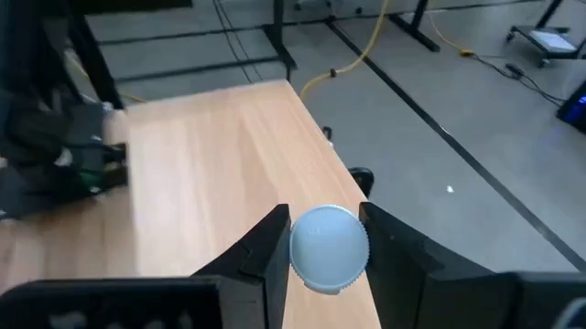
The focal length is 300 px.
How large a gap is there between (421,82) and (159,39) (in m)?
2.099

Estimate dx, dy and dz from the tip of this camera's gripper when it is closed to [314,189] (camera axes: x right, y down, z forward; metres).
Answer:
(0.004, 0.005, 0.165)

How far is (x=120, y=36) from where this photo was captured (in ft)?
7.805

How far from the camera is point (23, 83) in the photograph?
1.085 ft

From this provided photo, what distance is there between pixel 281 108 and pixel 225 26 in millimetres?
2623

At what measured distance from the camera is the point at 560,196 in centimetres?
160.0

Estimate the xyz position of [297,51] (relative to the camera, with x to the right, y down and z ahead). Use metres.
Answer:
(-0.014, -0.922, 2.422)

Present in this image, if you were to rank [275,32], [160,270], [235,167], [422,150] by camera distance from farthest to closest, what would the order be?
[275,32], [422,150], [235,167], [160,270]

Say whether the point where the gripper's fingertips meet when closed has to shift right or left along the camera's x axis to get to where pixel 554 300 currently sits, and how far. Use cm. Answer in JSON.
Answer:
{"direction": "right", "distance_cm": 2.0}

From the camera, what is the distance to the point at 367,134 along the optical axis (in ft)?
5.959

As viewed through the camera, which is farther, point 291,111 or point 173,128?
point 291,111

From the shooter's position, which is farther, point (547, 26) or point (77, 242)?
point (547, 26)

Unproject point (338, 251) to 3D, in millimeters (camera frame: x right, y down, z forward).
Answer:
(12, 26, 89)

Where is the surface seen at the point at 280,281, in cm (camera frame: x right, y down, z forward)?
(-0.5, 3.1, 7.9)

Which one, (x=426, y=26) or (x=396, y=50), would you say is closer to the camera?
(x=396, y=50)

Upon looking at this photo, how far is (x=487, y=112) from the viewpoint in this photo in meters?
2.063

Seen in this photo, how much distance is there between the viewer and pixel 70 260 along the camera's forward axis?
357mm

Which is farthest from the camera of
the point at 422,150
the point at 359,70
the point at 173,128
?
the point at 359,70

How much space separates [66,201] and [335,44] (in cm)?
250.0

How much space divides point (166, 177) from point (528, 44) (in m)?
3.644

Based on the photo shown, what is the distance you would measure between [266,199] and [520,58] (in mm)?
3229

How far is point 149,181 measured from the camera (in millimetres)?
266

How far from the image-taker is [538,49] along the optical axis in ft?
9.052

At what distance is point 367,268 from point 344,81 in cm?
221.7

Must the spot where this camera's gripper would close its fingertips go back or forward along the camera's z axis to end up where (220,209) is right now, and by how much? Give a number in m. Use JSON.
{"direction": "forward", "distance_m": 0.143}

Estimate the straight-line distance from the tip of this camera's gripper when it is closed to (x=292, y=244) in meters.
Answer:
0.023

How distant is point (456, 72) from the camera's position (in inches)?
94.22
